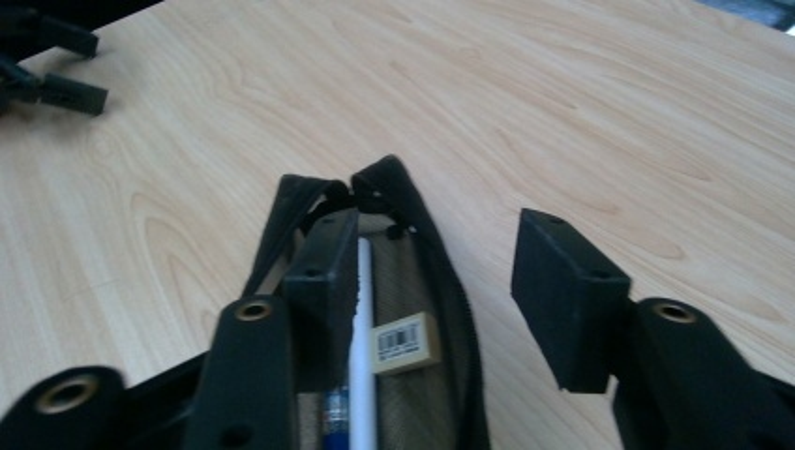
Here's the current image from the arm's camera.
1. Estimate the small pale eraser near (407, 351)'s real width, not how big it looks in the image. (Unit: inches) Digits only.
0.9
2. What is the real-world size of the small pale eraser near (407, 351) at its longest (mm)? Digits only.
33
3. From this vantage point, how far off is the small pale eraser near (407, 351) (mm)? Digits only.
187
